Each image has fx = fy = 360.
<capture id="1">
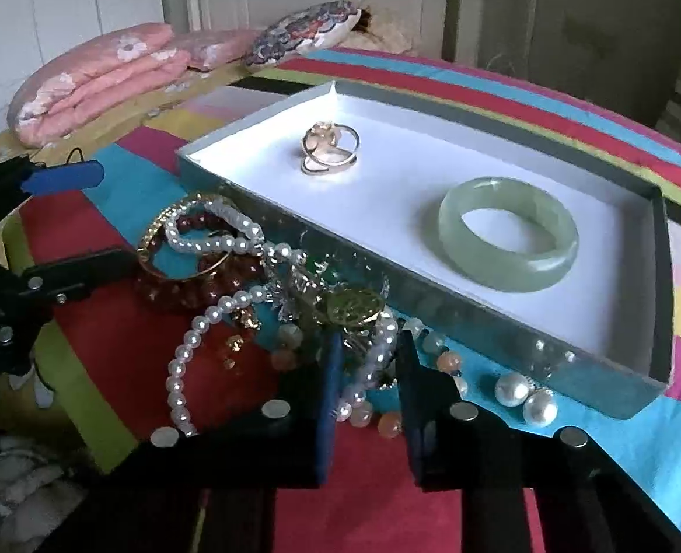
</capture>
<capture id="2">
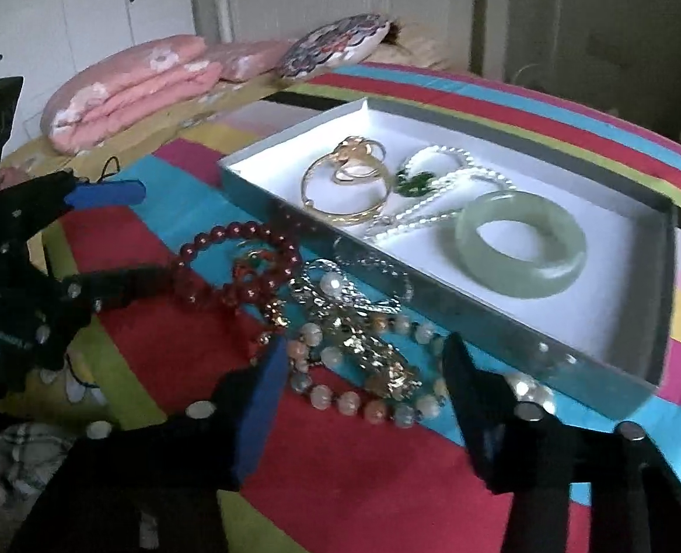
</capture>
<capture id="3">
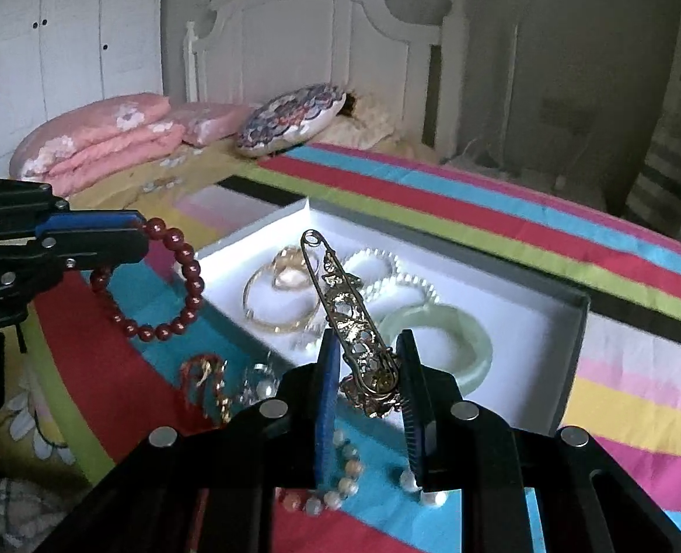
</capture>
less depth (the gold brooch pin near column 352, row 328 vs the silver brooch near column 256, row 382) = the gold brooch pin
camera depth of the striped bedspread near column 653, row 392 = 18.4 cm
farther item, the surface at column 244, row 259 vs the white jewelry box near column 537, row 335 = the surface at column 244, row 259
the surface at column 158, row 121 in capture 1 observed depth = 35.0 cm
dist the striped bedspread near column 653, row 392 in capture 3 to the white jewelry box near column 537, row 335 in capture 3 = 11.3 cm
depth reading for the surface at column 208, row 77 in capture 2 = 114.7 cm
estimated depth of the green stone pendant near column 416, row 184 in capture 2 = 24.1 cm
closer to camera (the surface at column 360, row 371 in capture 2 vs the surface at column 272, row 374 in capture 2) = the surface at column 272, row 374 in capture 2
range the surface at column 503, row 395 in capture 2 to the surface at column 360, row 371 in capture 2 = 8.1 cm
